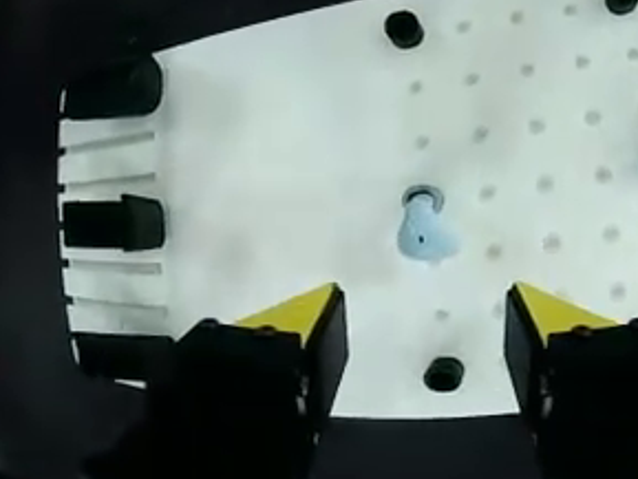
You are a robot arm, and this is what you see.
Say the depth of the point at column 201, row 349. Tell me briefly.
Close to 8.7 centimetres.

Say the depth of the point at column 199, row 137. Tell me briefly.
Close to 19.2 centimetres.

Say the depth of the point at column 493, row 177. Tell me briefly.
Close to 14.6 centimetres.

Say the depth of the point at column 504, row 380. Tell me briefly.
Close to 14.8 centimetres.

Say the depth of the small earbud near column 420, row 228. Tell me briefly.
Close to 12.4 centimetres.

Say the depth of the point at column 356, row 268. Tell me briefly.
Close to 16.7 centimetres.

